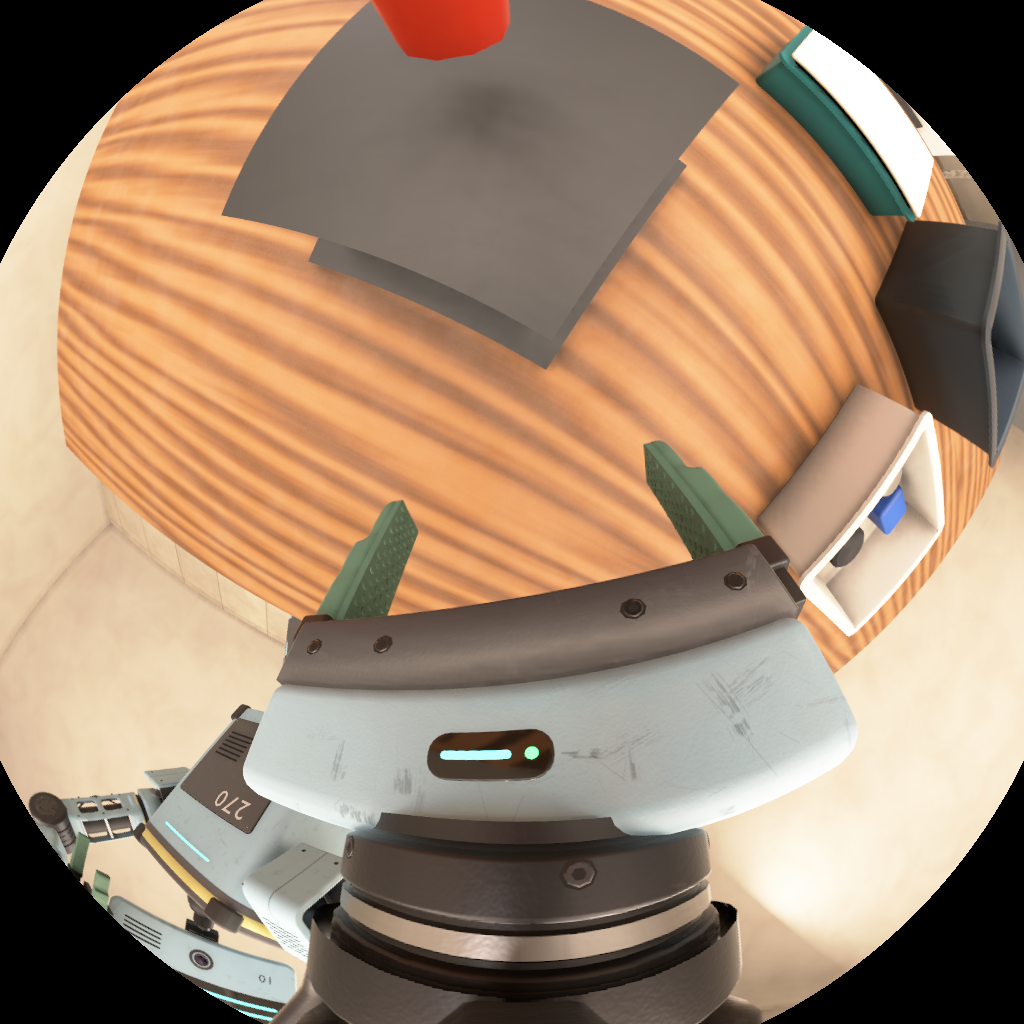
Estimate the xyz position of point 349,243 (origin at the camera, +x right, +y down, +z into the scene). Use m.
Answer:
(-0.051, -0.084, 0.076)

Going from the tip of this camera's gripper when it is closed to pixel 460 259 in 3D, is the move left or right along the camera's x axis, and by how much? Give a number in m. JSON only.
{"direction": "left", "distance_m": 0.020}

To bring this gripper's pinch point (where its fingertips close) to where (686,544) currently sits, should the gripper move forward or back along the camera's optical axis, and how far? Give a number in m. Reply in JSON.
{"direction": "back", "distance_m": 0.045}

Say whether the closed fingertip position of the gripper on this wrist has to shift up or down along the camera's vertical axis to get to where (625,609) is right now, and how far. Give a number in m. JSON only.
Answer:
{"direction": "down", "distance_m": 0.027}

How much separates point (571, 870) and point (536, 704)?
26mm

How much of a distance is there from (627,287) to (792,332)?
0.473 feet

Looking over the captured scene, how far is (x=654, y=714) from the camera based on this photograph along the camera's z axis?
0.04 m

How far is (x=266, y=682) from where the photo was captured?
64.20 inches

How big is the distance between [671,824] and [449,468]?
0.25 m

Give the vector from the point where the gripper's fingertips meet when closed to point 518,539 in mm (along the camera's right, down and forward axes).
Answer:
(0, 33, 135)

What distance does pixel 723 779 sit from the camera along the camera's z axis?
0.091 ft

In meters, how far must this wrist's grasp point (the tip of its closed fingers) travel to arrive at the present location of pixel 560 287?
0.09

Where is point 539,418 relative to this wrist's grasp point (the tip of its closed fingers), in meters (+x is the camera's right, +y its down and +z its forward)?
(0.014, -0.055, 0.078)

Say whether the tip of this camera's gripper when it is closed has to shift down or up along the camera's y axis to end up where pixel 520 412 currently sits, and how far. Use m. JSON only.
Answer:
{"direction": "up", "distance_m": 0.058}

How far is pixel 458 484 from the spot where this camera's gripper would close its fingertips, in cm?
11.7

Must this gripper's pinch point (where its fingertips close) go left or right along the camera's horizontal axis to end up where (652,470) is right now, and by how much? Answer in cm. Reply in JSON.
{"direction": "right", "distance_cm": 5.3}

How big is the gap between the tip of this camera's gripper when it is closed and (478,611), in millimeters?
91

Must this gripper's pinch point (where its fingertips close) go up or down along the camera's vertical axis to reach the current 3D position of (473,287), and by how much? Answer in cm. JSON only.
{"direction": "up", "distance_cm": 5.7}

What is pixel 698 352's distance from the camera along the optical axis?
19.7 cm

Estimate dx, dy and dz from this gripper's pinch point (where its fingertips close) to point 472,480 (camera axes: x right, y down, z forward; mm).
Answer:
(-35, -14, 105)
